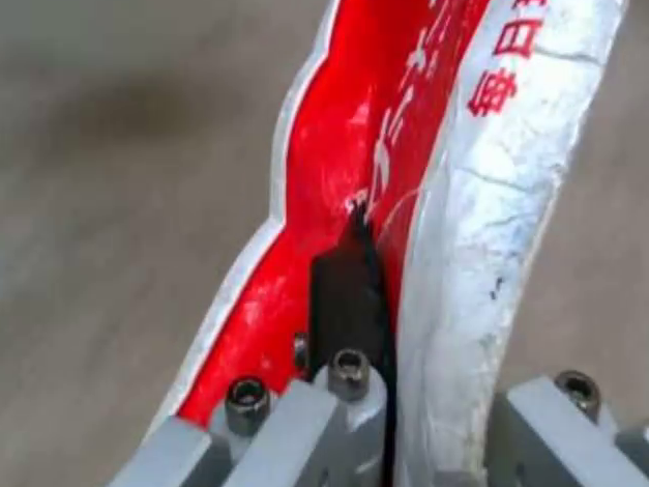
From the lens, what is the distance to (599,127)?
1.745ft

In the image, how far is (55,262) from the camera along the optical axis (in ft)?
1.04

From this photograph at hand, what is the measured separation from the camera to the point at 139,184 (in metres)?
0.37

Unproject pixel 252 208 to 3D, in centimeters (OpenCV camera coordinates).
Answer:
(-5.4, -1.9, 37.3)

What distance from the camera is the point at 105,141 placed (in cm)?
39.4

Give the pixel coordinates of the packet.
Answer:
(422, 149)

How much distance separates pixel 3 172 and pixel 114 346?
6.03 inches

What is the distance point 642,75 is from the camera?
626mm

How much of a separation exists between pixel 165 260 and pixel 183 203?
4.6cm

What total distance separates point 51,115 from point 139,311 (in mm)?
181

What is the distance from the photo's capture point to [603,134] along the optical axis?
523mm

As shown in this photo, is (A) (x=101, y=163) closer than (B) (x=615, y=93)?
Yes

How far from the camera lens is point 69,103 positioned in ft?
1.36

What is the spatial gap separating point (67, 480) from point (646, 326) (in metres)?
0.38

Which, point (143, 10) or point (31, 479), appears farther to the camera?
point (143, 10)

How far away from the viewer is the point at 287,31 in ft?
1.81

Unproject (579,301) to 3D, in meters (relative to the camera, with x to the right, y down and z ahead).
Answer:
(0.188, 0.032, 0.367)

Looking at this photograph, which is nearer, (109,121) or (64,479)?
(64,479)
